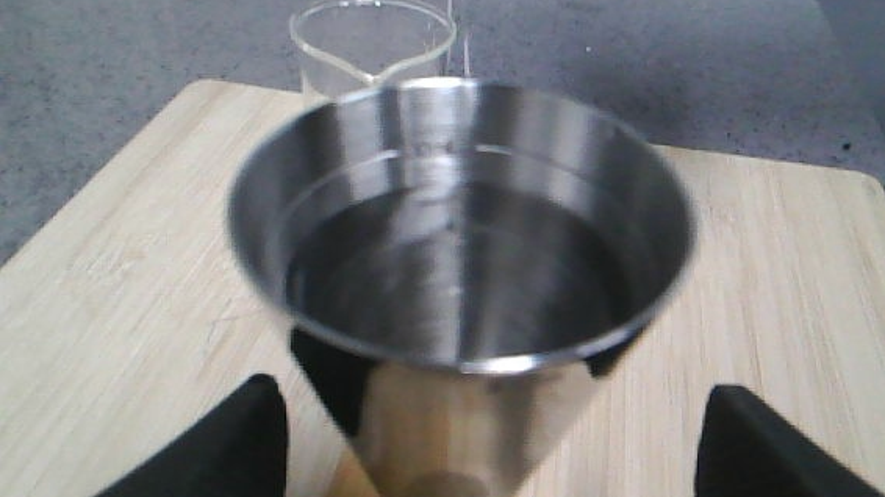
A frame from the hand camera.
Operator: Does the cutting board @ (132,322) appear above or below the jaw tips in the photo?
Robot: above
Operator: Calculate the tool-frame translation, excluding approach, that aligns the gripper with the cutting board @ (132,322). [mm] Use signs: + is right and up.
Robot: (-98, -30)
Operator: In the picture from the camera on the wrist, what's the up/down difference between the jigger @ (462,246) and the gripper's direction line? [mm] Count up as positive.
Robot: 30
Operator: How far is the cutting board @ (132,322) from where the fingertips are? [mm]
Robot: 138
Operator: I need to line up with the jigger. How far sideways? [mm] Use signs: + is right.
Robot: -5
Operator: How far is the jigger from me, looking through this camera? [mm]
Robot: 107
